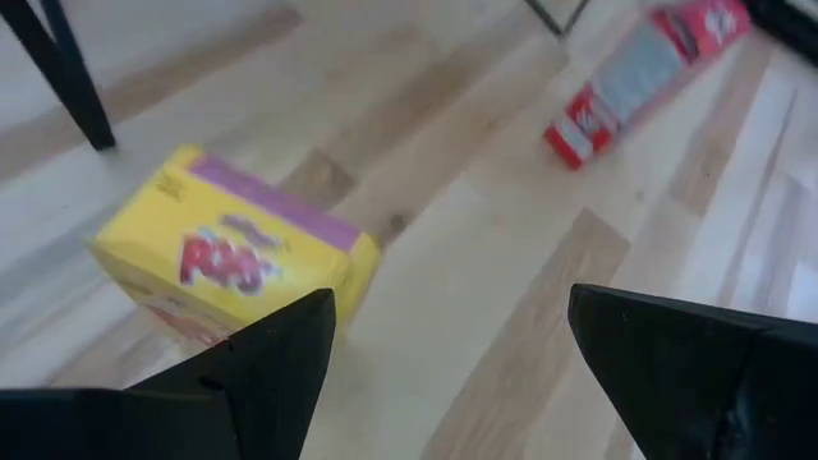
the box at (214,248) offset from gripper (L/R) - left by 6.2 cm
Hand cam up/down from the tool axis for the box at (214,248) - up
